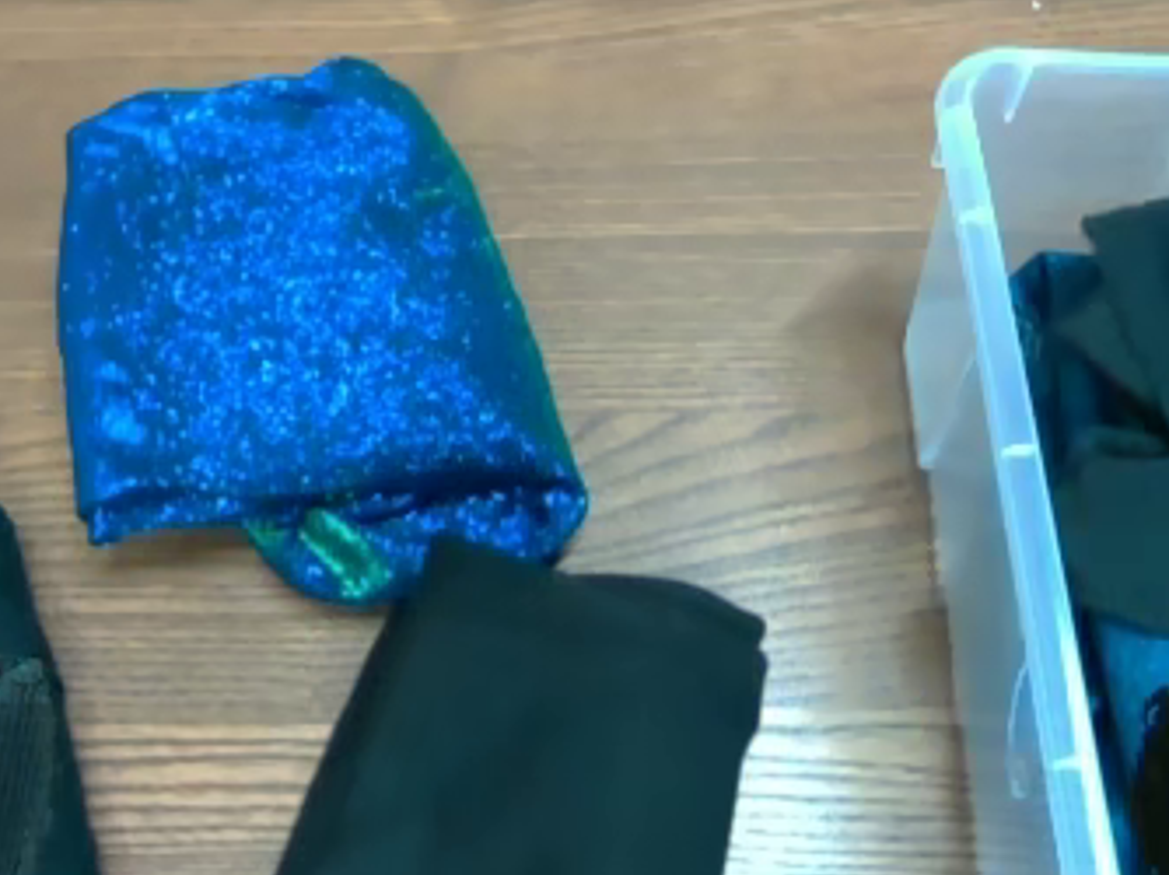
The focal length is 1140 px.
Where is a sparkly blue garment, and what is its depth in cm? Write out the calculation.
Location: (309, 393)
Edges: (67, 380), (519, 303)
Size in pixels = sqrt((519 - 67)**2 + (380 - 303)**2) = 459 px
Actual size ~ 16.6 cm
Distance = focal length * actual size / size in pixels = 1140 * 16.6 / 459 = 41.2 cm
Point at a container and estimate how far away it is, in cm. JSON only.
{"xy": [1079, 131], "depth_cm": 39.3}
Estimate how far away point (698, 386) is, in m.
0.468
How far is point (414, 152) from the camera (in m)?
0.466
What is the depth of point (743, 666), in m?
0.359
